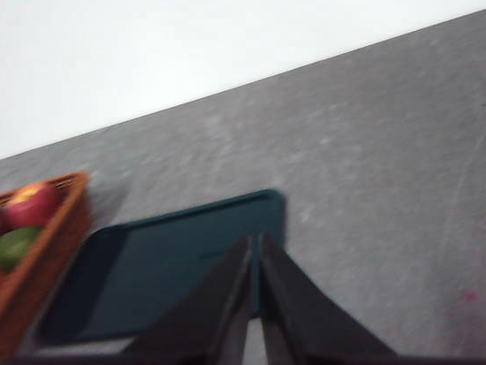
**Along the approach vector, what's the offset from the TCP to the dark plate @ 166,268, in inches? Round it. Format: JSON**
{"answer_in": 10}

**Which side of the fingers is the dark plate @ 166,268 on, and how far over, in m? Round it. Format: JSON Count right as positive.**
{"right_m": -0.09}

